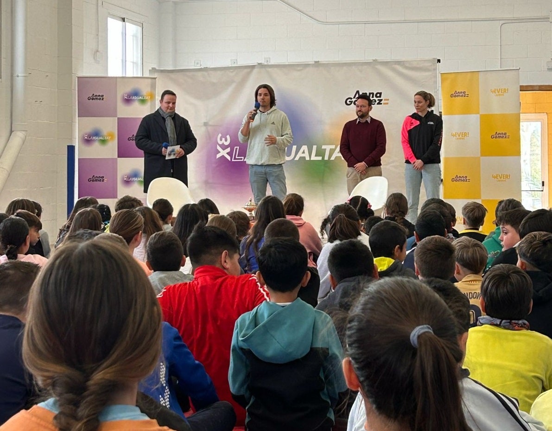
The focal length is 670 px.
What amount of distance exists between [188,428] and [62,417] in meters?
0.38

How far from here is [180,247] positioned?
8.40 ft

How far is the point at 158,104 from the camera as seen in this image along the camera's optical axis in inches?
306

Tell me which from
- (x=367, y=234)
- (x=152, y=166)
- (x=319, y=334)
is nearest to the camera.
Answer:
(x=319, y=334)

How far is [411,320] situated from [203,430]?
0.92 m

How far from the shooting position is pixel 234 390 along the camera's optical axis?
1880 mm

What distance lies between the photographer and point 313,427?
187 cm

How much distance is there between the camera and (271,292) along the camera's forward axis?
2.02m

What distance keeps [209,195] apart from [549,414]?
666 centimetres

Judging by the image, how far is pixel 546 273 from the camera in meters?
2.50

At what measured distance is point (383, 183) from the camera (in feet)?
20.6

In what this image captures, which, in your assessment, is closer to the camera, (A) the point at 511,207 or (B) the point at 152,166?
(A) the point at 511,207

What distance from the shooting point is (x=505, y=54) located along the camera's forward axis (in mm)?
8680

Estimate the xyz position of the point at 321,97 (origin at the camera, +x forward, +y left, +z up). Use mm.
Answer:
(7570, -514, 1333)

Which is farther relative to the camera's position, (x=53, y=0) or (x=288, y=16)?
(x=288, y=16)

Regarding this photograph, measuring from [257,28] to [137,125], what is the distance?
2.93 m

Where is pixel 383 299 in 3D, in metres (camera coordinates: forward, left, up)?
(1.02, -0.16, -0.13)

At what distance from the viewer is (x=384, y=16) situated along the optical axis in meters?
8.95

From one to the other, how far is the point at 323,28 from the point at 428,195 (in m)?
3.56

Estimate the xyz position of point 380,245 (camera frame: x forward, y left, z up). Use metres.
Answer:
(2.98, -0.46, -0.13)

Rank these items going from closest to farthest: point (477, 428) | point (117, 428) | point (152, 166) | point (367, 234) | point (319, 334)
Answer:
point (117, 428) → point (477, 428) → point (319, 334) → point (367, 234) → point (152, 166)

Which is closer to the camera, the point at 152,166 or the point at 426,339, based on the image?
the point at 426,339

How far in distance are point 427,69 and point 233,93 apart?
2.18 meters
